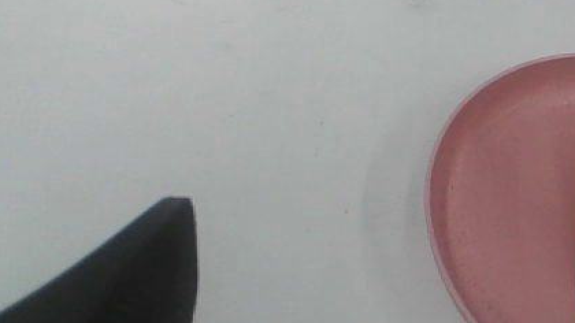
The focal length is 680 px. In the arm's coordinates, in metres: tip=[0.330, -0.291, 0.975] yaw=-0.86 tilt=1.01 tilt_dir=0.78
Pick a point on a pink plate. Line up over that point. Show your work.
Pink plate: pixel (514, 175)
Spot straight below the gripper: below the image
Offset right in the image ≈ 0.052 m
Offset up in the image ≈ 0.142 m
Image right, in the arm's axes = (cos(yaw), sin(yaw)) = (cos(-0.86), sin(-0.86)) = (0.652, -0.758)
Image up, in the arm's axes = (-sin(yaw), cos(yaw)) = (0.758, 0.652)
Move = offset right × image right + offset up × image up = 0.052 × (0.652, -0.758) + 0.142 × (0.758, 0.652) = (0.142, 0.053) m
Target = tip + move = (0.330, -0.291) + (0.142, 0.053) = (0.472, -0.238) m
Distance to move = √(0.142² + 0.053²) = 0.152 m
Already lined up (within 0.02 m)? 0.152 ≥ 0.02, so no
